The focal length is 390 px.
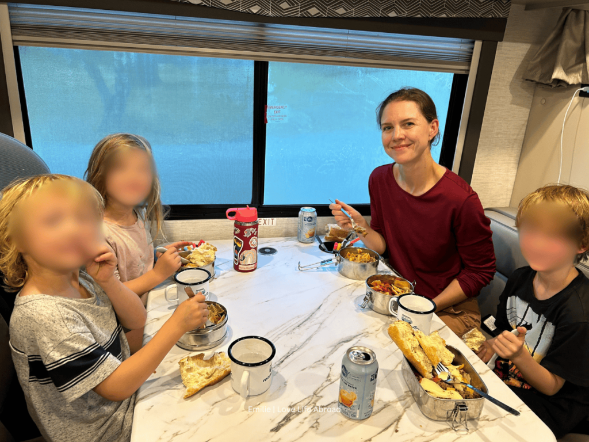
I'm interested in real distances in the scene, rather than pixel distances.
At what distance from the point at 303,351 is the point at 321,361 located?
0.20 ft

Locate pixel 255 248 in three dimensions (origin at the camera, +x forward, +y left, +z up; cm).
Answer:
(146, 15, -10)

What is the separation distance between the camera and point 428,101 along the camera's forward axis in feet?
5.00

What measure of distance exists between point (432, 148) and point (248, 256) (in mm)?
1255

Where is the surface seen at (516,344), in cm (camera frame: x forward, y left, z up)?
(92, -53, -30)

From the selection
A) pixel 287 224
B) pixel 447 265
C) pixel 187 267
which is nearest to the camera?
pixel 187 267

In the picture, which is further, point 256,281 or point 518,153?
point 518,153

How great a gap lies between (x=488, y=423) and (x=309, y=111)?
4.92ft

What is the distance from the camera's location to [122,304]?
1.01m

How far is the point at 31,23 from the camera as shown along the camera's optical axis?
1.46 meters

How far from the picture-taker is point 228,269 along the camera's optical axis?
4.93 ft

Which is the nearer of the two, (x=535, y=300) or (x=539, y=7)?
(x=535, y=300)

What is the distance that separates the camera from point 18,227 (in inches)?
30.4

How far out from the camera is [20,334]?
0.80 meters

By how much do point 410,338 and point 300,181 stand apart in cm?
124

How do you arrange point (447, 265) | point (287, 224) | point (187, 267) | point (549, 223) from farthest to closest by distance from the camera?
point (287, 224)
point (447, 265)
point (187, 267)
point (549, 223)

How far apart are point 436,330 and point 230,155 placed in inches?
47.9

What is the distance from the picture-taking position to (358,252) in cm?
153

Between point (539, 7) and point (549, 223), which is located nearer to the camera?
point (549, 223)

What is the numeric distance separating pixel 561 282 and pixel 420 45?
1240mm

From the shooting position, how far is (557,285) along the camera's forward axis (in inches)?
44.1

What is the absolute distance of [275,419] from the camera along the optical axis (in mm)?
821

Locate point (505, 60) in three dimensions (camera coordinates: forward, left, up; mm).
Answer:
(1953, -1072, 813)
